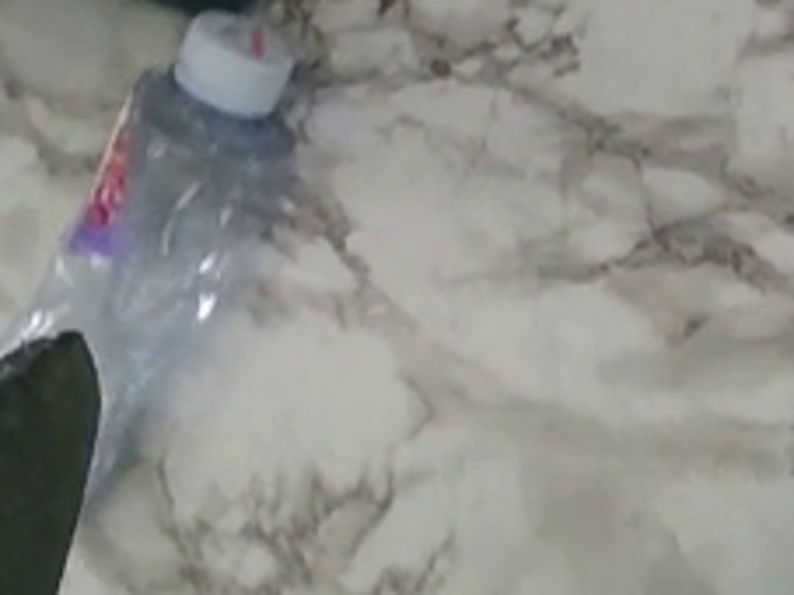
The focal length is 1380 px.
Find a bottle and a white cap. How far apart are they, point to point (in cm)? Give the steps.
Bottle: at (194, 183), depth ≈ 41.6 cm
White cap: at (232, 64), depth ≈ 39.3 cm
Offset in the image plane ≈ 3.8 cm
Depth offset = 41.6 - 39.3 = 2.3 cm
Distance = √(offset in the image plane² + depth offset²) = √(3.8² + 2.3²) = 4.4 cm
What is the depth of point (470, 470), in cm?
37.1
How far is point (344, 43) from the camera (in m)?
0.423
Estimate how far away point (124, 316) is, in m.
0.439
